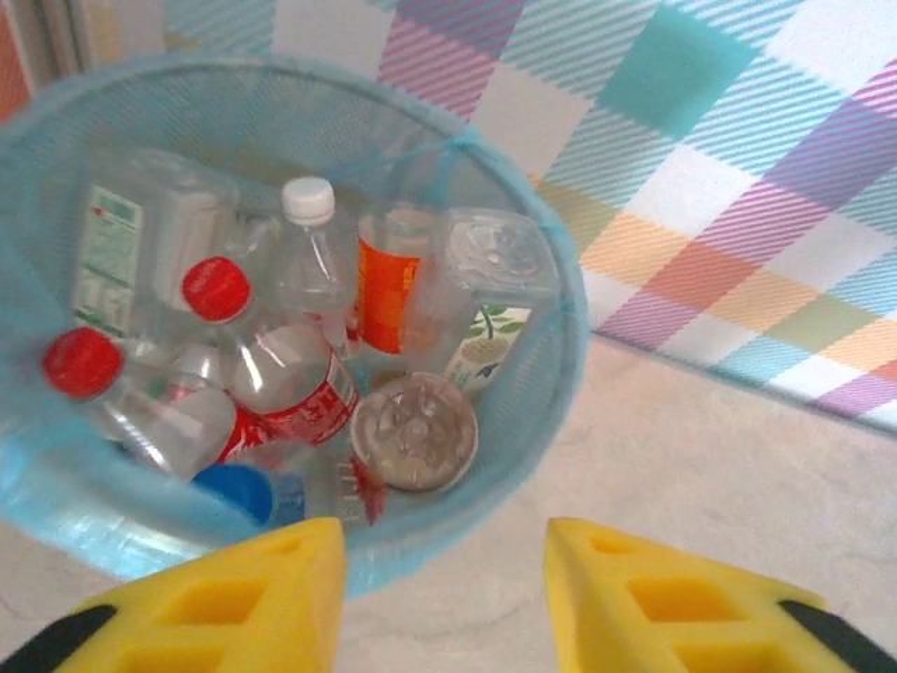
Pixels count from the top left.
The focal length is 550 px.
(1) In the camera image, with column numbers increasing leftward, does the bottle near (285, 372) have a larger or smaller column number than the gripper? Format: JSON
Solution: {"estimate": "larger"}
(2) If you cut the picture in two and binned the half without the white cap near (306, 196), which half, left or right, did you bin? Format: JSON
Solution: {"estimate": "right"}
